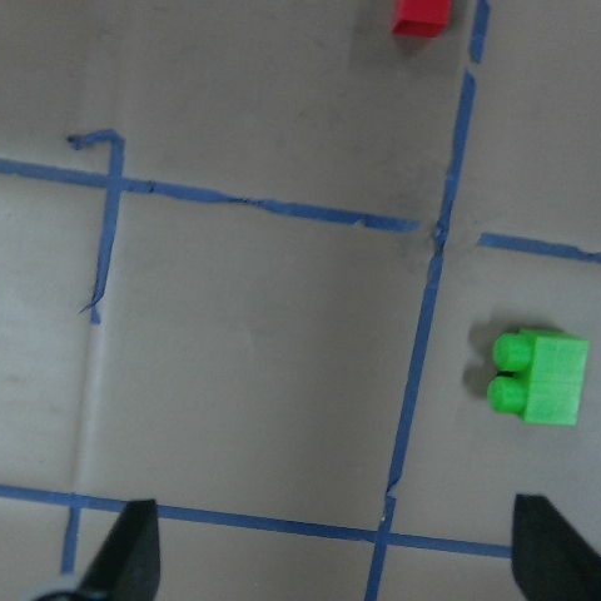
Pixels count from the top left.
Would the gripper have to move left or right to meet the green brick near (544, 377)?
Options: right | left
right
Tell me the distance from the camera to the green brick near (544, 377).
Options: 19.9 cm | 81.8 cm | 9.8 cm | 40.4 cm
40.4 cm
